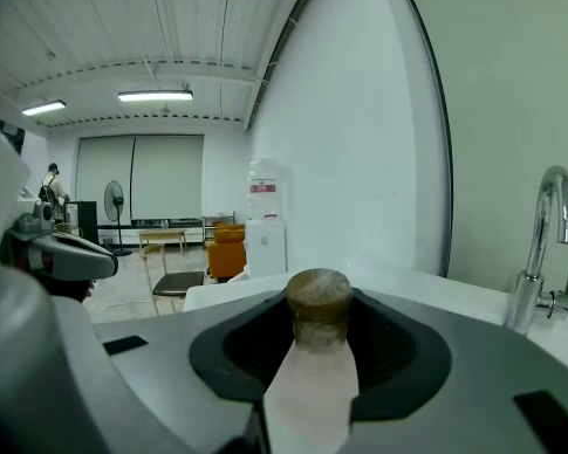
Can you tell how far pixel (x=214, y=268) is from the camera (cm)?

~198.5 centimetres.

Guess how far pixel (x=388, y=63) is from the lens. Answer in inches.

~13.4 inches.

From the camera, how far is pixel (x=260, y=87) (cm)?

~229.2 centimetres.

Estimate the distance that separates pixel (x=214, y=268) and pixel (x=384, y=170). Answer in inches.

~78.0 inches.

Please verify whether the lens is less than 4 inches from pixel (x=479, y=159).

No.

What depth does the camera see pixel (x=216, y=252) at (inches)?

~77.1 inches.

